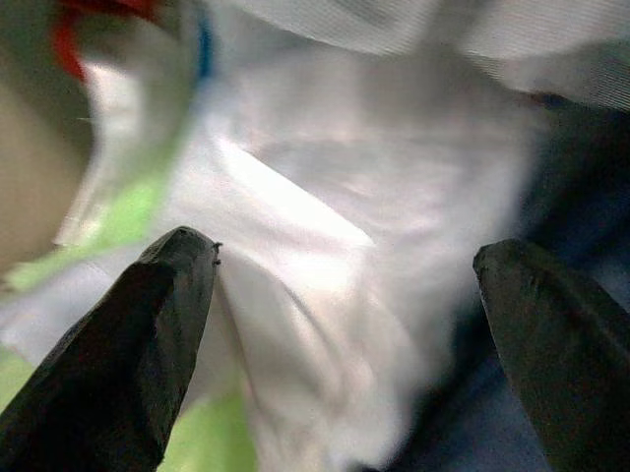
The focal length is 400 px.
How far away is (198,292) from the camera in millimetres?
90

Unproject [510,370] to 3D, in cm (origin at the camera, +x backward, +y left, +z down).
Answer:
(-9.0, -4.4, 3.1)

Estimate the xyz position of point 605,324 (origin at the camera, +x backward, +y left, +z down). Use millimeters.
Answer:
(-63, -46, 15)

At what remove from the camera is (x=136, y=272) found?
72 mm

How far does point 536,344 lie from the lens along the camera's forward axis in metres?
0.078

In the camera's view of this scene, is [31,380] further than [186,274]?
No

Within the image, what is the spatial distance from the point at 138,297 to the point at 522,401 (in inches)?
3.13

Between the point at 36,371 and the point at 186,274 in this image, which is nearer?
the point at 36,371

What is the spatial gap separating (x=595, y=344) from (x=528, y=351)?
20 mm

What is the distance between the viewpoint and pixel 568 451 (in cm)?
6.9

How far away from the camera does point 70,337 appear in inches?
2.40

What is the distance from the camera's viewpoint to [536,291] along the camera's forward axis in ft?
0.247

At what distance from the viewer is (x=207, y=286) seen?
0.098m

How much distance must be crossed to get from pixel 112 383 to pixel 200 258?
0.126 ft

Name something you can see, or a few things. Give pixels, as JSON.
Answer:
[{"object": "white garment", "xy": [325, 206]}]

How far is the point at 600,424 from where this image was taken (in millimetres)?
63

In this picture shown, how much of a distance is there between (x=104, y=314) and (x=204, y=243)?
3.5 cm
